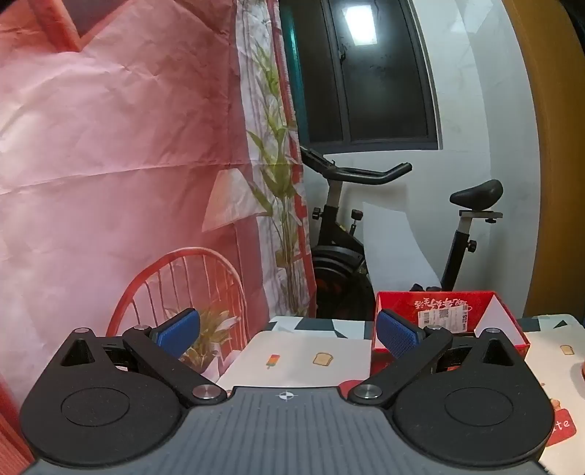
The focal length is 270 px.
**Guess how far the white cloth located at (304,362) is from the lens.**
590 mm

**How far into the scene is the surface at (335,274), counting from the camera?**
1196 mm

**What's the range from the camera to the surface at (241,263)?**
648 mm

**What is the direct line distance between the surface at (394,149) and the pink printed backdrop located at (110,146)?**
1327 mm

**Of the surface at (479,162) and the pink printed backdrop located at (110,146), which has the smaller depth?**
the pink printed backdrop located at (110,146)

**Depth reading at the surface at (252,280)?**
698 mm

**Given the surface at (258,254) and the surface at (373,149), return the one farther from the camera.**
the surface at (373,149)

